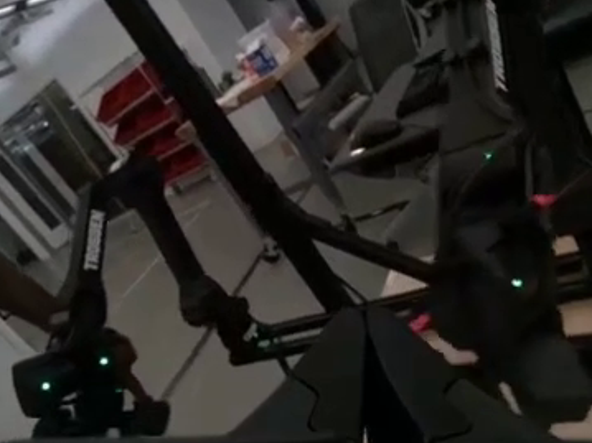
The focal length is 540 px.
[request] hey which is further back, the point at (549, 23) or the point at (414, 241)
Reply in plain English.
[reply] Farther: the point at (414, 241)
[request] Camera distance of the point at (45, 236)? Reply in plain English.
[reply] Approximately 5.42 m.
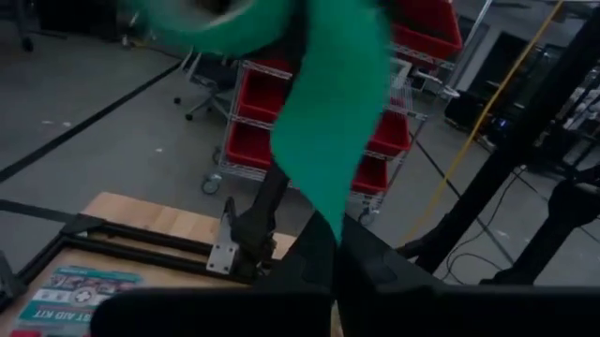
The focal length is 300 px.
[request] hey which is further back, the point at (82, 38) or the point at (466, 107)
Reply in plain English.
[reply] Farther: the point at (466, 107)
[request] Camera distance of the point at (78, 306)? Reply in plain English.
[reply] Approximately 0.47 m.
